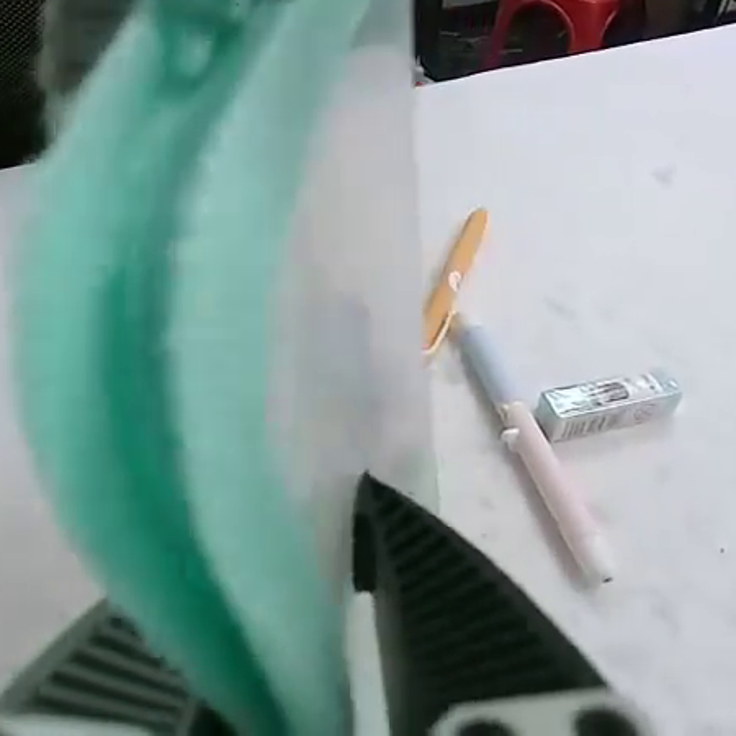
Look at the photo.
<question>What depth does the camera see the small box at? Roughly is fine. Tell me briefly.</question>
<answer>Estimated at 31cm.</answer>
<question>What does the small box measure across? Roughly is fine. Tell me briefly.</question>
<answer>2cm, roughly.</answer>
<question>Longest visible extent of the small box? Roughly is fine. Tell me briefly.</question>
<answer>Estimated 6cm.</answer>
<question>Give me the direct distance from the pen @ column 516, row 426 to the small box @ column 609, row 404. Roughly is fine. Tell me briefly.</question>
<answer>roughly 4cm</answer>
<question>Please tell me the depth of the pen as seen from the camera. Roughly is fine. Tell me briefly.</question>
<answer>Roughly 30cm.</answer>
